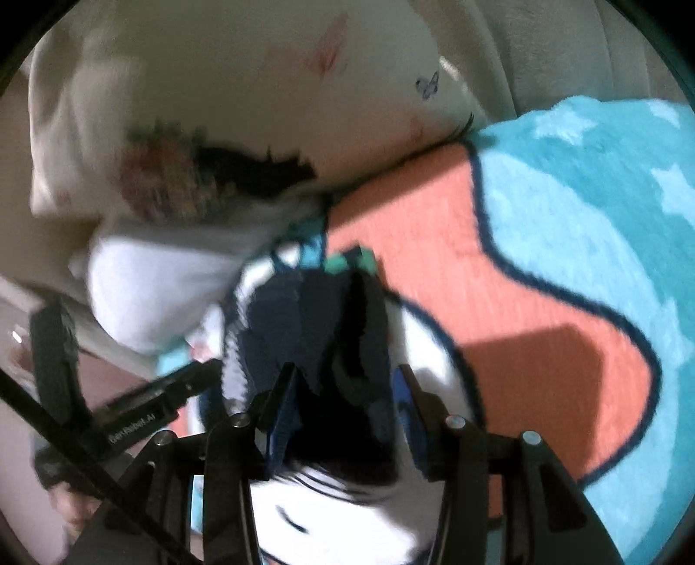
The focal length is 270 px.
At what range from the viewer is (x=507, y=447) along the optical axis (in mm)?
64

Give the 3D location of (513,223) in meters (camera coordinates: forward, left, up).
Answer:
(0.128, -0.099, 0.044)

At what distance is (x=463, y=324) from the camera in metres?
0.134

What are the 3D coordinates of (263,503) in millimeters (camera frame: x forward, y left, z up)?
(168, 67, -171)

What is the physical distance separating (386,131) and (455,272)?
102mm

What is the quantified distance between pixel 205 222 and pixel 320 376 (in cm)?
20.5

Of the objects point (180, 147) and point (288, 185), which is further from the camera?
point (288, 185)

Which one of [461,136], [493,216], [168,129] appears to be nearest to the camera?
[168,129]

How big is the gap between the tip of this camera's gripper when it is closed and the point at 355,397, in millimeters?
15

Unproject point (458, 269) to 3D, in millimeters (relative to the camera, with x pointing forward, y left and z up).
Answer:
(144, -66, 17)

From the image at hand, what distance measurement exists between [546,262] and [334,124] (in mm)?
143

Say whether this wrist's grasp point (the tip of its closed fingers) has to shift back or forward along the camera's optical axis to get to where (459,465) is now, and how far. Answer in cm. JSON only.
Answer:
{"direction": "back", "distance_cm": 7.4}

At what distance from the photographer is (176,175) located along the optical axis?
0.136 metres

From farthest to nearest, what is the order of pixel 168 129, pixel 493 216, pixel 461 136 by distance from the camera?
pixel 461 136, pixel 493 216, pixel 168 129

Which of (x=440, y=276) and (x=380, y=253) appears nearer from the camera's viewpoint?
(x=440, y=276)

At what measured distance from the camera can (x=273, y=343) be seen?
0.146m

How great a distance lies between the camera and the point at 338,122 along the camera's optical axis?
132mm

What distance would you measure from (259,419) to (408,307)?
0.355 ft

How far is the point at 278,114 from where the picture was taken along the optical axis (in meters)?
0.115

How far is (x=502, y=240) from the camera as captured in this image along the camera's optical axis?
131 millimetres

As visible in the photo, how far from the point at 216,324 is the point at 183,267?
0.085 m

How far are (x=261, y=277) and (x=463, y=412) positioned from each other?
0.217 m

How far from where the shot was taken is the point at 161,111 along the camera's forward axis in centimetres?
8.5

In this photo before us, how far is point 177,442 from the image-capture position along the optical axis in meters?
0.066

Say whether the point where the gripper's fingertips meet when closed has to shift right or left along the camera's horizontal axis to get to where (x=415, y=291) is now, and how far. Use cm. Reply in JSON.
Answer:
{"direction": "right", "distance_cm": 4.2}

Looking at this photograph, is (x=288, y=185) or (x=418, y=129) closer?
(x=418, y=129)

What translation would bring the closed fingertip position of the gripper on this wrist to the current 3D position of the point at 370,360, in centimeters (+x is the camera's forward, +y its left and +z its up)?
(0.1, -1.2, 0.6)
